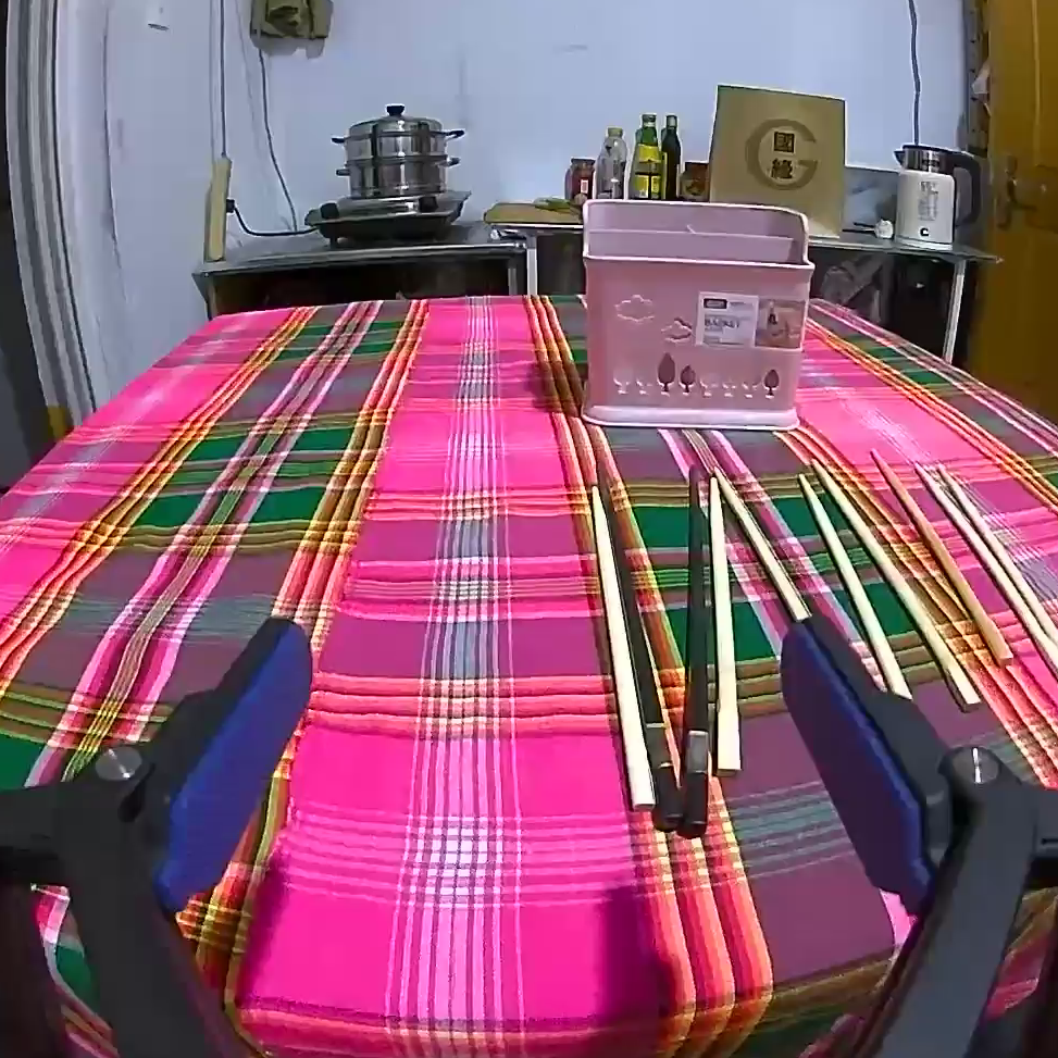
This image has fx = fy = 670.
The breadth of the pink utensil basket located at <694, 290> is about 138 millimeters.
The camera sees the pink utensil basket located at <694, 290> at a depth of 393 millimeters.
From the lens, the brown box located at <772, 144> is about 1217 millimeters away.
